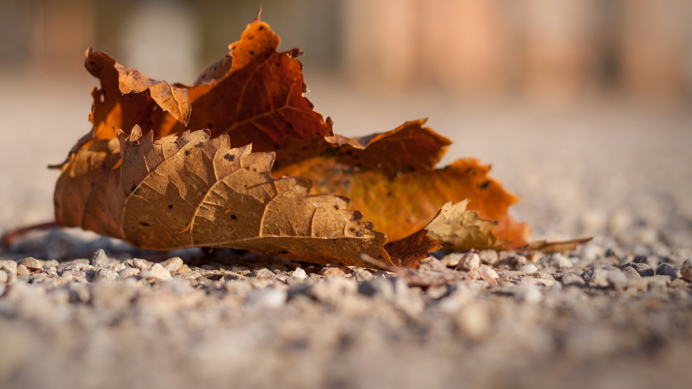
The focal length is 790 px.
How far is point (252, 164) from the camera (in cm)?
14.5
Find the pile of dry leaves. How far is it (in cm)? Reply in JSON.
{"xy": [270, 173], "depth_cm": 15.1}
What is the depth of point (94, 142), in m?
0.163
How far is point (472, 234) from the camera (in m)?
0.166
